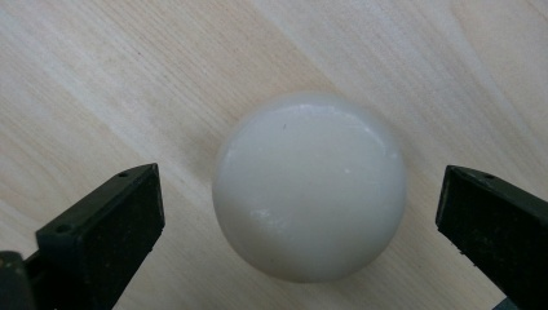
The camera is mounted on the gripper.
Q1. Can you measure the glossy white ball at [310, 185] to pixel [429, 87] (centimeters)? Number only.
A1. 7.0

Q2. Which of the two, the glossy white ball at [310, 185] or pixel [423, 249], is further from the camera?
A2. pixel [423, 249]

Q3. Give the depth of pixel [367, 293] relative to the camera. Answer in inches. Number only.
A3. 5.1

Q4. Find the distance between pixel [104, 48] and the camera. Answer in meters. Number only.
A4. 0.119

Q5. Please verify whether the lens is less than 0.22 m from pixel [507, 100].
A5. yes

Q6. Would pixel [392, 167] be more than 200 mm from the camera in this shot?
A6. no

